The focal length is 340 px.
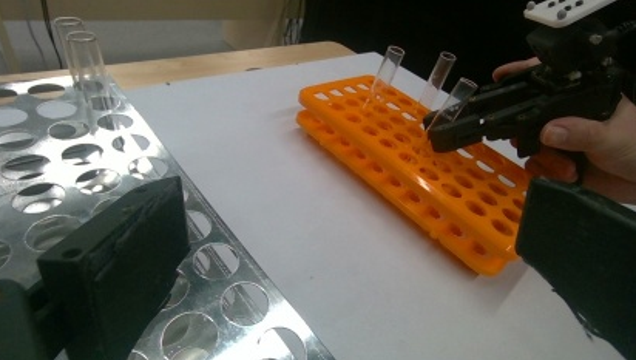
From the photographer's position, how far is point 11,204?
141 mm

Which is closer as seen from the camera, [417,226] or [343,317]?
[343,317]

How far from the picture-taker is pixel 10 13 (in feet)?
3.730

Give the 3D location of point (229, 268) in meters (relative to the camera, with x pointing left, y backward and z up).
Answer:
(0.038, -0.144, -0.038)

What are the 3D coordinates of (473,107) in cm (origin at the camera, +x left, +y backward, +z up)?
(-13.5, -29.2, 6.3)

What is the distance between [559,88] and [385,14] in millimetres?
1187

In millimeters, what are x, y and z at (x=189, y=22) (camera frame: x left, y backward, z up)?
(910, -2357, 1112)

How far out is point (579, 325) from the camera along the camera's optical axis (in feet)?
0.853

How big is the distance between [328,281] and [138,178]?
14.0 cm

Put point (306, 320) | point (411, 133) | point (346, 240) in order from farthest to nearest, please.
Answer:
point (411, 133)
point (346, 240)
point (306, 320)

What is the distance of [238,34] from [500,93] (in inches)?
81.21

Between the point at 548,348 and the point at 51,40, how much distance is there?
1.693 m

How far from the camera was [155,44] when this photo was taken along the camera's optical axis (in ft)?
6.532

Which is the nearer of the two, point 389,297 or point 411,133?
point 389,297

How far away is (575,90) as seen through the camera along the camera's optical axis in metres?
0.244

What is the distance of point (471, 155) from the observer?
1.072 ft

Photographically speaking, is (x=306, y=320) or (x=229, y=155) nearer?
(x=306, y=320)

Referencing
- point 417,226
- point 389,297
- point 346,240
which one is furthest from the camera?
point 417,226

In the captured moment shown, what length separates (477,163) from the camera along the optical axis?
0.324m

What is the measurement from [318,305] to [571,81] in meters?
0.246

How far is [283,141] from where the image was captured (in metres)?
0.350

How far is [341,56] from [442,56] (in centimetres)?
34.8

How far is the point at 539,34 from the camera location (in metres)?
0.257
